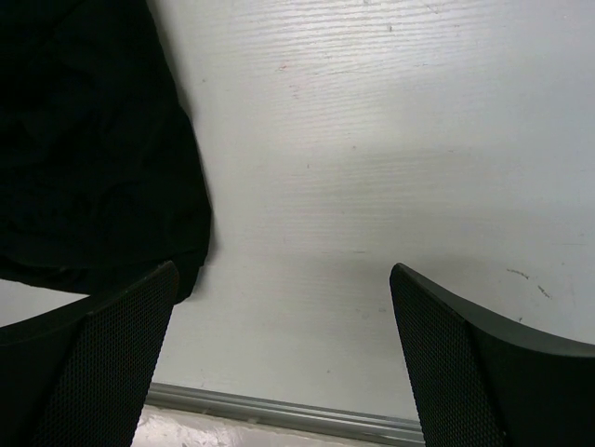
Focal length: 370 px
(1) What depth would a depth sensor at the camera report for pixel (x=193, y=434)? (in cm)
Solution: 39.2
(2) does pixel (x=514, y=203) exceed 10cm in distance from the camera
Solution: yes
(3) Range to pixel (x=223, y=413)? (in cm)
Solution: 38.2
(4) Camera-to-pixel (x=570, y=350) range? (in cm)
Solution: 6.4
